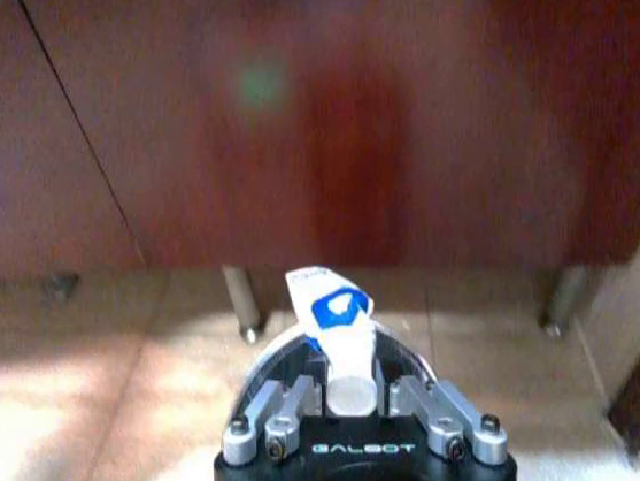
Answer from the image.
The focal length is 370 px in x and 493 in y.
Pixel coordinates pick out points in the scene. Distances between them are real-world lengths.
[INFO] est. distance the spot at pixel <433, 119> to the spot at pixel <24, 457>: 85.1 cm
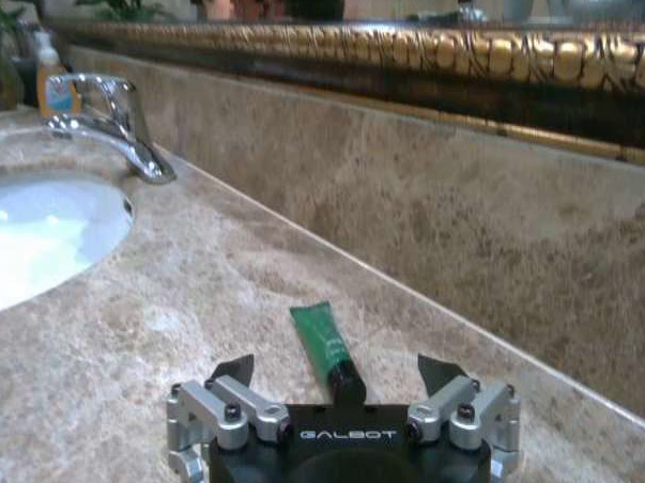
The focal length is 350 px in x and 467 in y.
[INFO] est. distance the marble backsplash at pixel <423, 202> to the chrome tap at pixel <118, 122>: 50.8 cm
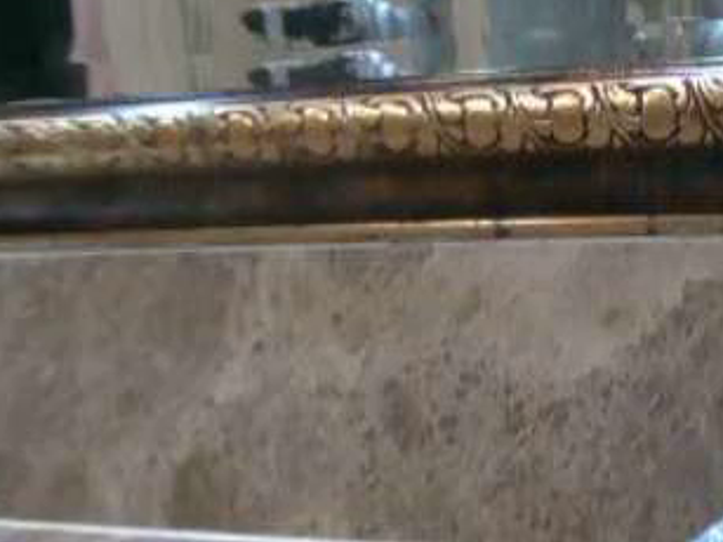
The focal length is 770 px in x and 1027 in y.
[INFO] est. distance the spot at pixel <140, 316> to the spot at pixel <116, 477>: 7.5 cm
